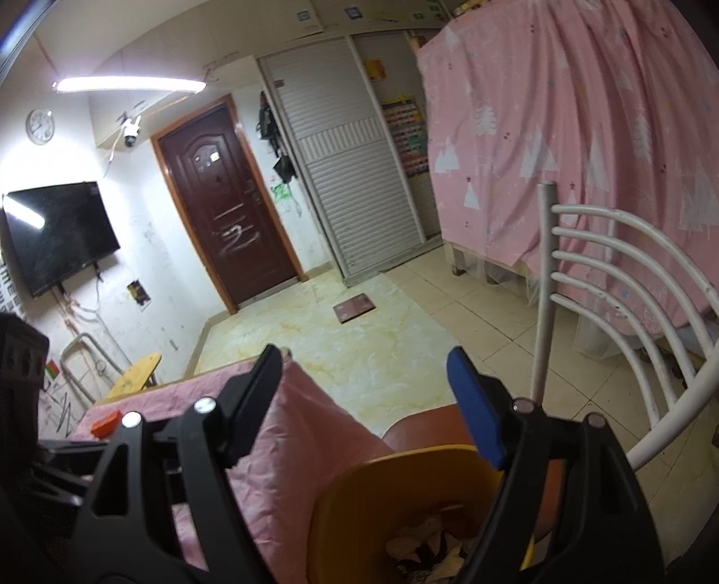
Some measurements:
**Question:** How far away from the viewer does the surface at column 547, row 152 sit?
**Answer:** 0.84 m

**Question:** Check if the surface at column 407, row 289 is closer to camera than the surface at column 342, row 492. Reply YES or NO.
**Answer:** NO

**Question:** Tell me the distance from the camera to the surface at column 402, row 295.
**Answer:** 1.88 m

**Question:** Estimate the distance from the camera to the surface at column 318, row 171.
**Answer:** 1.91 m

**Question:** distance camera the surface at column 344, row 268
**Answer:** 2.23 m

